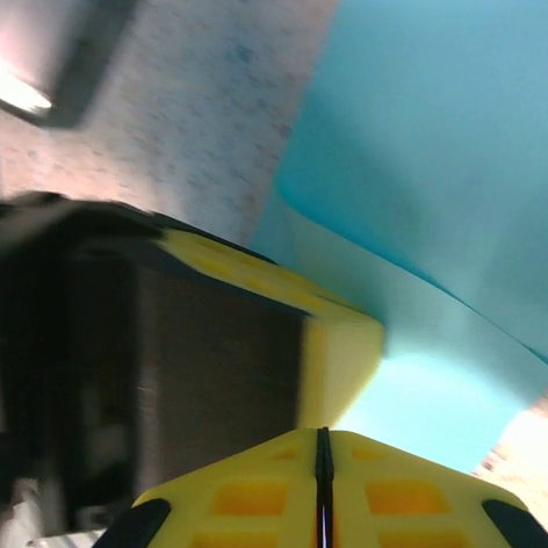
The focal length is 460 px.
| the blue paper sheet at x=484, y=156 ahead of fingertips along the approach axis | 4 centimeters. |
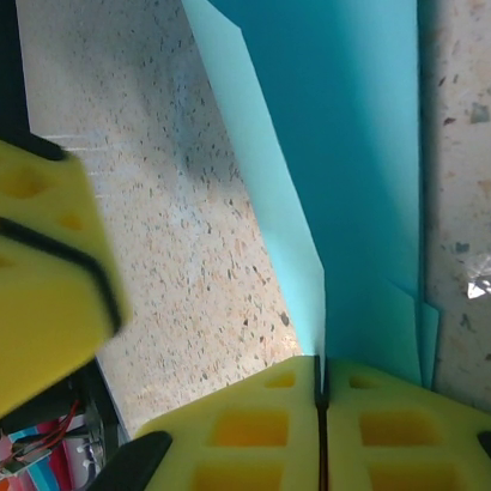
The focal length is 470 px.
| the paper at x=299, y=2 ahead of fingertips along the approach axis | 3 centimeters. |
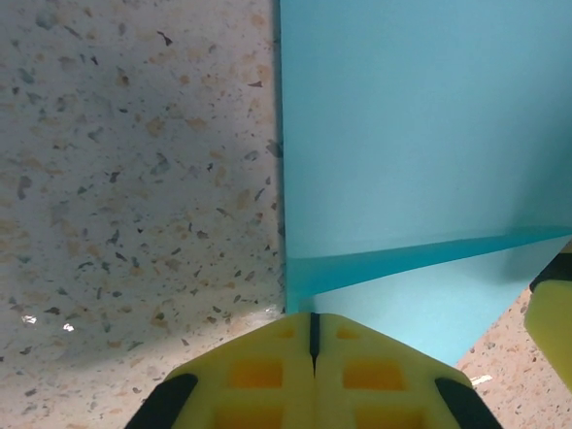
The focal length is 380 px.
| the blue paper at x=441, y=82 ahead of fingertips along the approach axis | 4 centimeters. |
